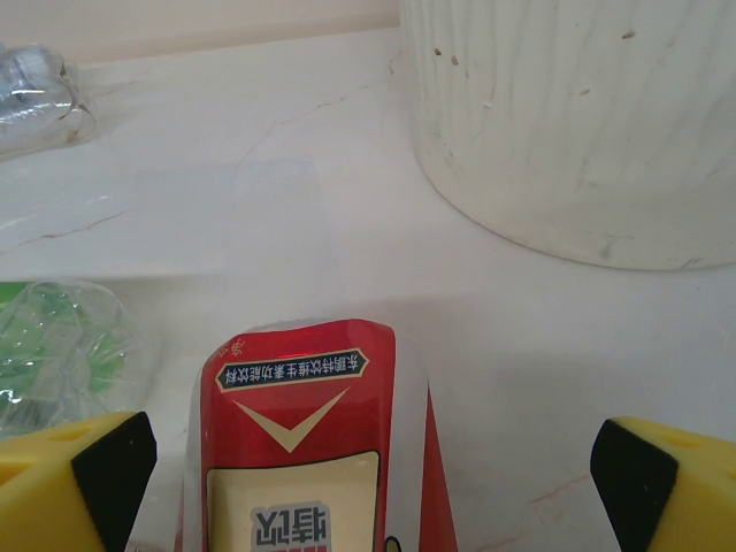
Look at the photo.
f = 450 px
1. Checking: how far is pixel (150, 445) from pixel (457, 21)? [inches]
6.3 in
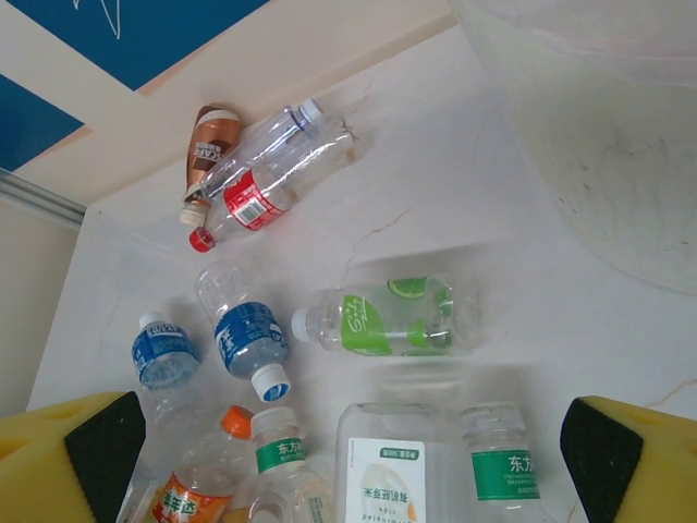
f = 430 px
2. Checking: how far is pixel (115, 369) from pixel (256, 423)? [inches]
13.0 in
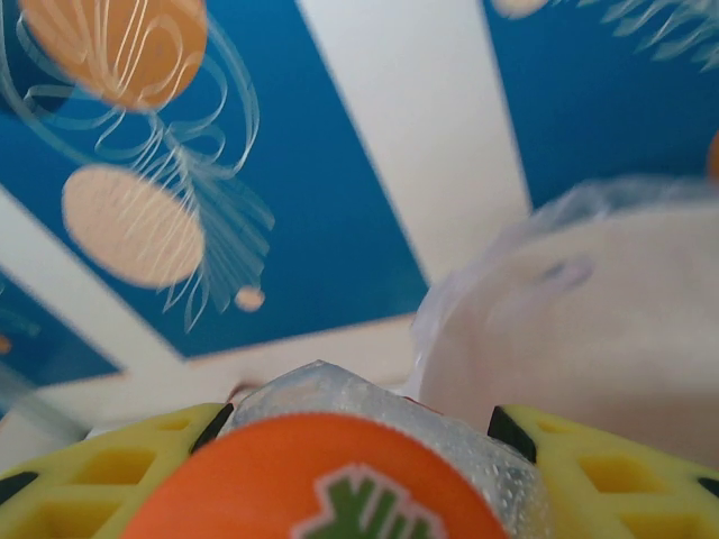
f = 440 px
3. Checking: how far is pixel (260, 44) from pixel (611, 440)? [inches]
14.7 in
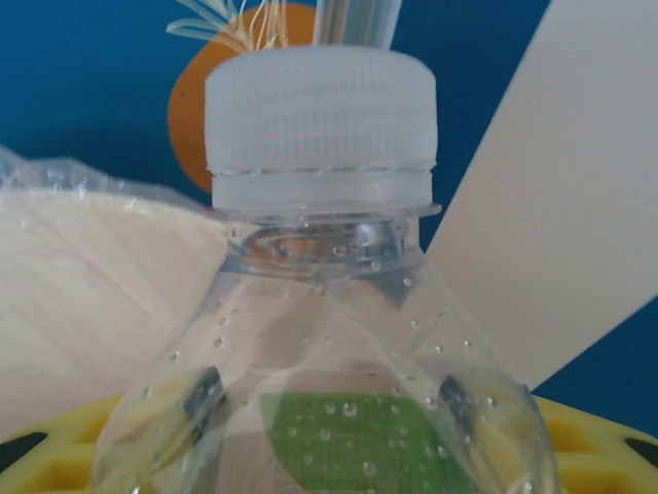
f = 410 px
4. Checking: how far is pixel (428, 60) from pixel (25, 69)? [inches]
8.9 in
